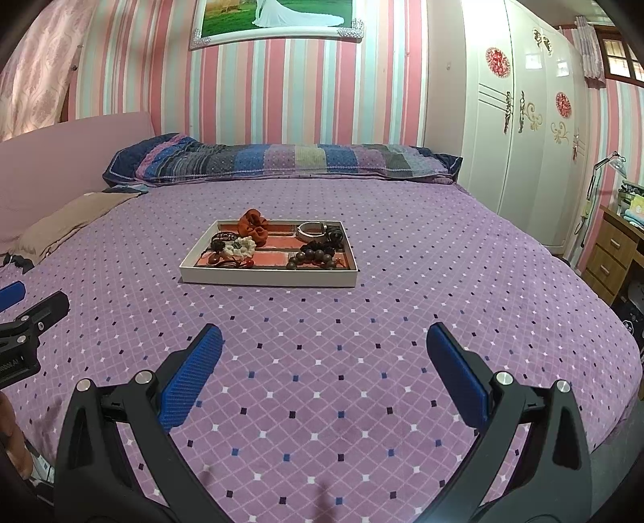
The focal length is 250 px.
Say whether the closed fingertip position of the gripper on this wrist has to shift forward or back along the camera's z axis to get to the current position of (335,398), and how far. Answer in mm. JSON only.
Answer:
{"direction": "forward", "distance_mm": 114}

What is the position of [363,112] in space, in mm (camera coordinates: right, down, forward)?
(313, -1076, 1632)

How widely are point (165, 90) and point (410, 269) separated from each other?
2.240 m

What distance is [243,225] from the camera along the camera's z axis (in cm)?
55.5

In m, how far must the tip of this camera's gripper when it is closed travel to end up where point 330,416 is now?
0.164

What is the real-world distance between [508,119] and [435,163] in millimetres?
645

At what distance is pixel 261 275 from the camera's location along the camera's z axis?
16.50 inches

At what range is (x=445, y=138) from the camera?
1.377 meters

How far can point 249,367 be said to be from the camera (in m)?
0.275

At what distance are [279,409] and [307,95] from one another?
1894 millimetres

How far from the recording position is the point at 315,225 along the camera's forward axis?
617mm

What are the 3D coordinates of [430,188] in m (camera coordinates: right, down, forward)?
(0.573, -0.355, 1.185)

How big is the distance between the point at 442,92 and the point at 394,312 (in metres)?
1.685

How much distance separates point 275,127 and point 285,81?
376 millimetres

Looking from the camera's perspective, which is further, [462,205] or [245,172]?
[245,172]

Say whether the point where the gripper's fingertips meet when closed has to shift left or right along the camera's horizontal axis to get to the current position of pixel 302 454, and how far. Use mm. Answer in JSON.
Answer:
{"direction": "left", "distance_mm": 20}

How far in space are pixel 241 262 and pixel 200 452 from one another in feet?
1.227

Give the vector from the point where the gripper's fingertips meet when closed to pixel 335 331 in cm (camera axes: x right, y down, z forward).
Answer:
(1.9, 6.9, 20.9)

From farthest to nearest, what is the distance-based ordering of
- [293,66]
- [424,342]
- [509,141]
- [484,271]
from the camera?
[293,66]
[509,141]
[484,271]
[424,342]

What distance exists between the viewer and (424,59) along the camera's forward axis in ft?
4.508

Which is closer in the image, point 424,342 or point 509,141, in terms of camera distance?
point 424,342

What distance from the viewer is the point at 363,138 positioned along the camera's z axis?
1.730 meters

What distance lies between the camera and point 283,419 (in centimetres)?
21.9

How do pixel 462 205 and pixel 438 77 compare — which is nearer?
pixel 462 205

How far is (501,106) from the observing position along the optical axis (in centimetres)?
103.3

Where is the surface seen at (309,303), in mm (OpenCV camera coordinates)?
(-19, 76, 392)

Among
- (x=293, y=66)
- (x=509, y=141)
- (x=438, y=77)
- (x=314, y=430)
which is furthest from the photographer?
(x=293, y=66)
